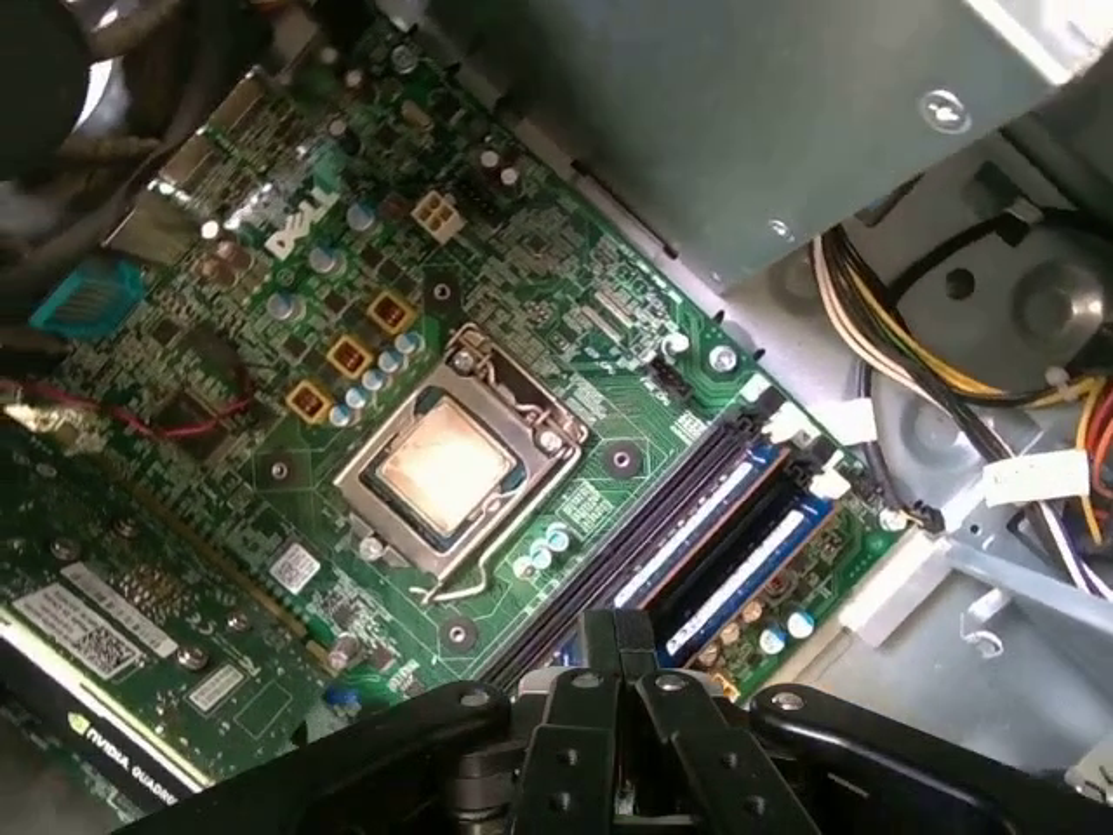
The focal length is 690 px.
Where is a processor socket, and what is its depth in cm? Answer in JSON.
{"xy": [463, 463], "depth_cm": 20.7}
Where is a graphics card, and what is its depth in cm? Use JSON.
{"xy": [103, 642], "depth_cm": 15.3}
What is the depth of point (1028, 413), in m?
0.21
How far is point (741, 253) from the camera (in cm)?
17.2
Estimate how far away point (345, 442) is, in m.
0.21
